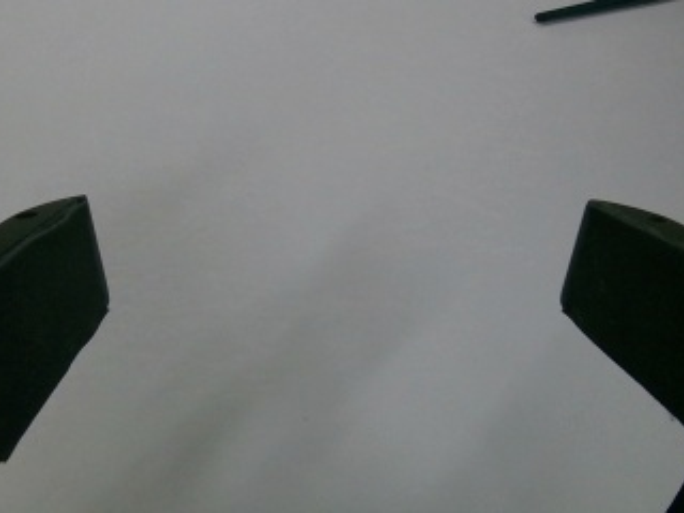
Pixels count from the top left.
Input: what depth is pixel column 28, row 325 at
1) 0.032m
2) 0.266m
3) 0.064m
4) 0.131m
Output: 3)
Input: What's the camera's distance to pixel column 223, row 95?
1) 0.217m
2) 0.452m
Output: 1)
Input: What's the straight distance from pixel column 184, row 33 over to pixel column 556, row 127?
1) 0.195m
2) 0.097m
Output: 1)
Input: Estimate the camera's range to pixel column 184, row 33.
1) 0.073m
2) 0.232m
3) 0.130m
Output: 2)
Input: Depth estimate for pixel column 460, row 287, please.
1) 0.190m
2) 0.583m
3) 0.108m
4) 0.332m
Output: 1)
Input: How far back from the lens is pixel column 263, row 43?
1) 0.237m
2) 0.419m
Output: 1)
